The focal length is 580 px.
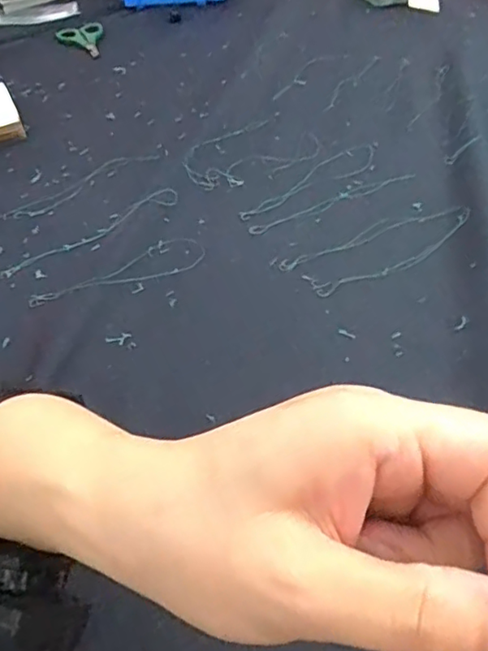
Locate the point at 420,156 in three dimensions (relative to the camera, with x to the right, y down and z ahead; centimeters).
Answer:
(16.0, -15.4, 51.4)

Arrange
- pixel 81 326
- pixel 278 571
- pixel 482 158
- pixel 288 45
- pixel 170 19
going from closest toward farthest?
pixel 278 571 < pixel 81 326 < pixel 482 158 < pixel 288 45 < pixel 170 19

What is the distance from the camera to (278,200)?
479mm

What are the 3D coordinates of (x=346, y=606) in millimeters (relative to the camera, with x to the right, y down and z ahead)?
(23, 63, 136)

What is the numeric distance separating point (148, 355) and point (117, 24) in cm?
58.3

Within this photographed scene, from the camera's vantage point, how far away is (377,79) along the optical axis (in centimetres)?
61.9

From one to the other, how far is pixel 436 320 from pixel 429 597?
26.8 centimetres

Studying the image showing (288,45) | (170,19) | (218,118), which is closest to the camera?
(218,118)

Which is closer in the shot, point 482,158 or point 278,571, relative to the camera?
point 278,571

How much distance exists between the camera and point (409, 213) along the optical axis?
18.12 inches

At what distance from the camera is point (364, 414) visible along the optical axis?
152 millimetres

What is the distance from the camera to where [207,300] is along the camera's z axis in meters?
0.407

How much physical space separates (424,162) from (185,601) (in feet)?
1.474

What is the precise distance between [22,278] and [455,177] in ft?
1.188

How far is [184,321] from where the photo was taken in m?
0.397

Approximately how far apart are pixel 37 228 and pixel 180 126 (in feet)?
0.606

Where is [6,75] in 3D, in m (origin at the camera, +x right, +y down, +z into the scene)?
(-0.276, -0.290, 0.645)

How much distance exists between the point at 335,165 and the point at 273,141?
7.1 cm

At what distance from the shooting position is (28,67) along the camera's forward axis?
26.06 inches

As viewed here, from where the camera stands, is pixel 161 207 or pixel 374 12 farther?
pixel 374 12

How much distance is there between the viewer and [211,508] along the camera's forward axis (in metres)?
0.152

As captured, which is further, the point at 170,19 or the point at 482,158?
the point at 170,19

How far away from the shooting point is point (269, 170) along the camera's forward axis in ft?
1.654
